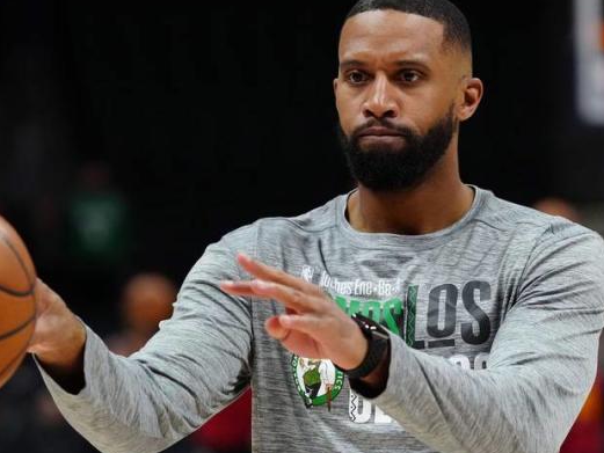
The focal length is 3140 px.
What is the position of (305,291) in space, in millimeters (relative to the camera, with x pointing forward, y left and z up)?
(4625, -5, -96)

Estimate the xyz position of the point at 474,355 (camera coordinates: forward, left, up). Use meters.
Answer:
(5.58, -0.31, -0.23)

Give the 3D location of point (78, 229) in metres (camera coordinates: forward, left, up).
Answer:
(27.61, 1.97, -0.03)

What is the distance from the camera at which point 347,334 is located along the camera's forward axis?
455 centimetres

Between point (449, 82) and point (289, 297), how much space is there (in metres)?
1.30

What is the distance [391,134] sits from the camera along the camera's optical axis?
5698 mm

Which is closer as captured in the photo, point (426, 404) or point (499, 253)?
point (426, 404)

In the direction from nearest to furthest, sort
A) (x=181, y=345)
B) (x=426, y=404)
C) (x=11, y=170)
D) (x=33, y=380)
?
1. (x=426, y=404)
2. (x=181, y=345)
3. (x=33, y=380)
4. (x=11, y=170)

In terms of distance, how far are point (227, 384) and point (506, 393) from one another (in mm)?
893

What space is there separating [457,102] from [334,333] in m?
1.43

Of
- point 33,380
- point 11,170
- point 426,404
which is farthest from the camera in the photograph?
point 11,170

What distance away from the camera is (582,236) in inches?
226

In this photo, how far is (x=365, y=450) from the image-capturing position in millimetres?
5532

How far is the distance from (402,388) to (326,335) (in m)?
0.15

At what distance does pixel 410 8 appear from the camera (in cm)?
573

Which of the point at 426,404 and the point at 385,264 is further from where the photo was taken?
the point at 385,264

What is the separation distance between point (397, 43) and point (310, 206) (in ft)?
78.2

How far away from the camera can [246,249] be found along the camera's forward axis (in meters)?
5.96

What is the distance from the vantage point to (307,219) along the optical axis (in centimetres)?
617

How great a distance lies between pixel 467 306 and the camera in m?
5.64

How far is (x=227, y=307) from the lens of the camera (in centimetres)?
575

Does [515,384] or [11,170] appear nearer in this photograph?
[515,384]

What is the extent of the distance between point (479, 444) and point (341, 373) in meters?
0.81
